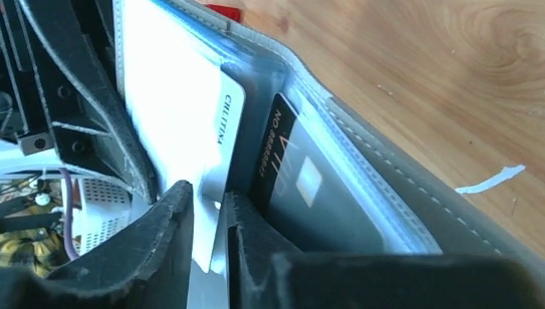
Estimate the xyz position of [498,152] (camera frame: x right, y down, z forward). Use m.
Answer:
(0.094, -0.001, 0.191)

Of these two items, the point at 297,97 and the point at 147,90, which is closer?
the point at 297,97

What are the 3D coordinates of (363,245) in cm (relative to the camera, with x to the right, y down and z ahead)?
(1.9, 1.9, 9.4)

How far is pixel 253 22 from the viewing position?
1.300 ft

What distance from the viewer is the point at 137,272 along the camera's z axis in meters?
0.074

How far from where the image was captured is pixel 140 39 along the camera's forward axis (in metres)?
0.149

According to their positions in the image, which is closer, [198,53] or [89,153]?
[198,53]

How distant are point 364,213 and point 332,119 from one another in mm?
24

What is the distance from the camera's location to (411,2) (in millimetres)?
232

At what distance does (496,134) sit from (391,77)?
0.227ft

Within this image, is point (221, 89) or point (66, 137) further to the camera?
point (66, 137)

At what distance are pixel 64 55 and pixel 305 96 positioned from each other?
0.125 metres

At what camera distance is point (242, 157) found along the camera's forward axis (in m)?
0.129

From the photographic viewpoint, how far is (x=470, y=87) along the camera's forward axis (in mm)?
202

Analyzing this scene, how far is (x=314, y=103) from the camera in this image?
11.0cm

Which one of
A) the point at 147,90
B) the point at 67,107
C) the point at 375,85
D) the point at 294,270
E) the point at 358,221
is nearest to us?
the point at 294,270

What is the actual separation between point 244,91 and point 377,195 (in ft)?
0.150

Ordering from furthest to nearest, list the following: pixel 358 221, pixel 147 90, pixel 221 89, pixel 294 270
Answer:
pixel 147 90, pixel 221 89, pixel 358 221, pixel 294 270

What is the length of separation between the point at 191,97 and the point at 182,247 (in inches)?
1.89

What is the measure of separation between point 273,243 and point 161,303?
2.7cm

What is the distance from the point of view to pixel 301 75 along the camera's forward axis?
0.116 m

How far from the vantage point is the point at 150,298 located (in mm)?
67

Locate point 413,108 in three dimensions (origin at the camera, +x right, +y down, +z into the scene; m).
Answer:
(0.072, -0.024, 0.231)
